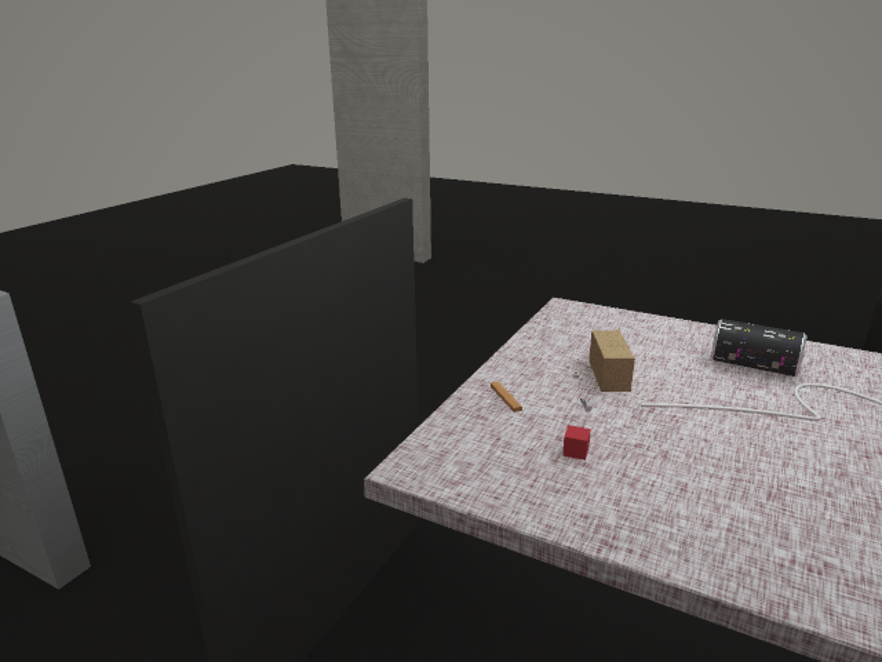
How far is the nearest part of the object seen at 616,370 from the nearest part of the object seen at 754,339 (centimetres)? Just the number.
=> 14.0
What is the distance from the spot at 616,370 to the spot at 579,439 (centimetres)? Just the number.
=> 18.3
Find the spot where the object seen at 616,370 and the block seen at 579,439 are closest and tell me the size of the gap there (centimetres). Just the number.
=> 14.8
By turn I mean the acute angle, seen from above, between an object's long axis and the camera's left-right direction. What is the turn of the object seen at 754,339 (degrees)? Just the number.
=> 29
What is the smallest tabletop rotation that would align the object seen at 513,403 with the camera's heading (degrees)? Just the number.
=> 20
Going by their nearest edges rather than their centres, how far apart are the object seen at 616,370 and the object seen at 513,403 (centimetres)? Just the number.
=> 13.0
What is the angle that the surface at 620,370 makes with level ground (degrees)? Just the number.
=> 90
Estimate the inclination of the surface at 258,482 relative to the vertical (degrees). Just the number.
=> 0
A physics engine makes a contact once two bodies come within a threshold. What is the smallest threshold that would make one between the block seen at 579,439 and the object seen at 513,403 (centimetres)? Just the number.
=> 9.3
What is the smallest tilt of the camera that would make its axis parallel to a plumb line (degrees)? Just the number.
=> 66
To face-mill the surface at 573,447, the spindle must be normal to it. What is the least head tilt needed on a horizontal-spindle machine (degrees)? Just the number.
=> 0
